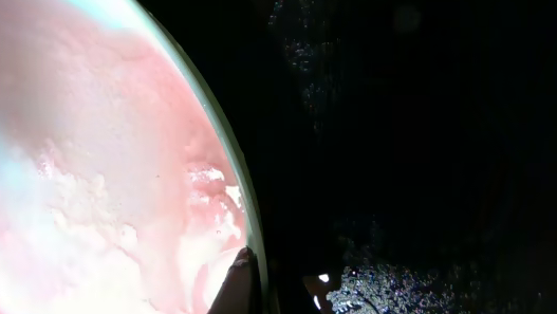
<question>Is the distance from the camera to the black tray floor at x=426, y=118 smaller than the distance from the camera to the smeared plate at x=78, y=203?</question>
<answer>yes</answer>
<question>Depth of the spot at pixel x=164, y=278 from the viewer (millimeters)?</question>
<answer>About 112 mm.</answer>
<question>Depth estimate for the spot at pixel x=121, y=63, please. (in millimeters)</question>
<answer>I'd estimate 92 mm.</answer>
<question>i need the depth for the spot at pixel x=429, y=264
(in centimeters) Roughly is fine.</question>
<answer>Around 9 cm.</answer>
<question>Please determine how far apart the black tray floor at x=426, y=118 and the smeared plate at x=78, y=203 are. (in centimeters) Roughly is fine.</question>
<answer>I'd say 11 cm.</answer>
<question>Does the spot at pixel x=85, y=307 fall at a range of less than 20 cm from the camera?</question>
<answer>yes</answer>
